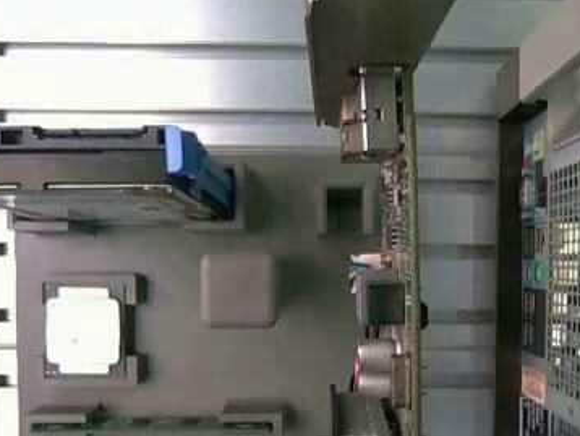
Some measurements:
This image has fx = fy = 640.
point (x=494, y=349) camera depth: 36.2cm
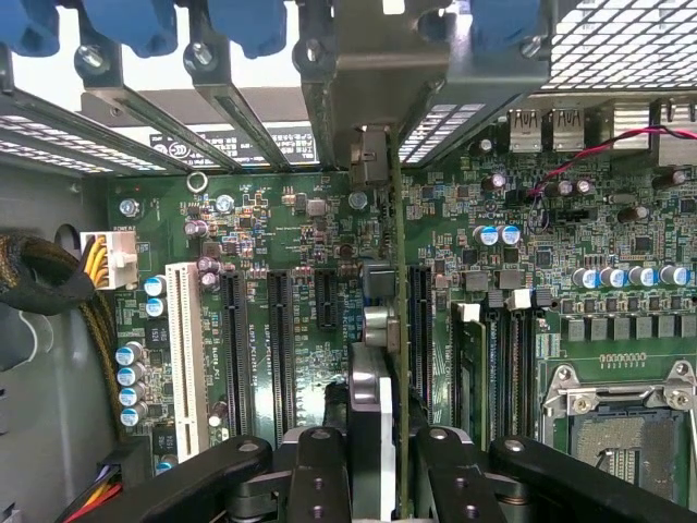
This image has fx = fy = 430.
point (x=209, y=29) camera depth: 7.5cm
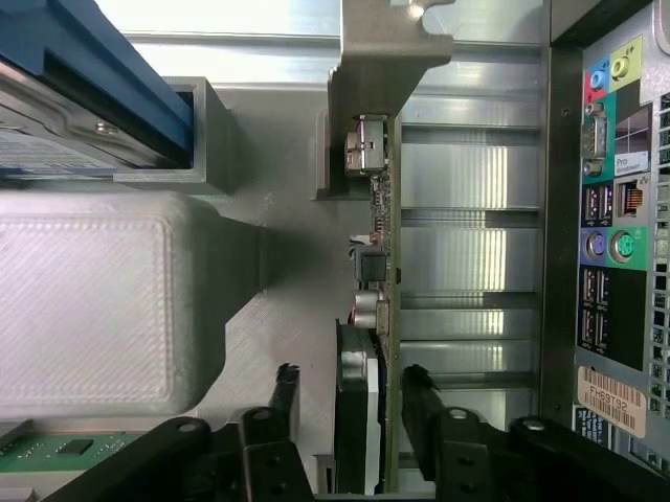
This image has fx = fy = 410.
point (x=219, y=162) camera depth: 16.5cm
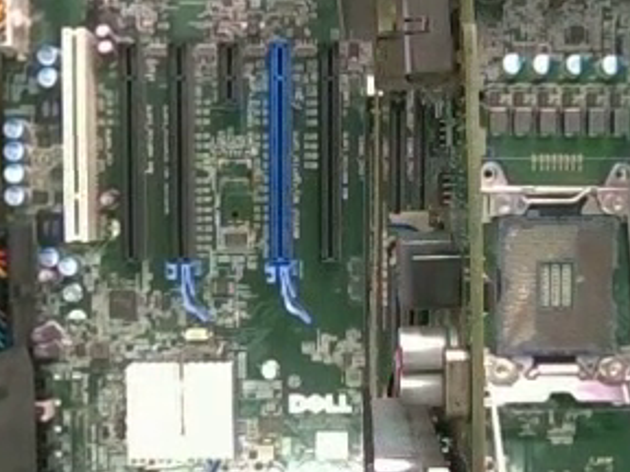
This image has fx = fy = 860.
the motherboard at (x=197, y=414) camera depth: 36.0cm
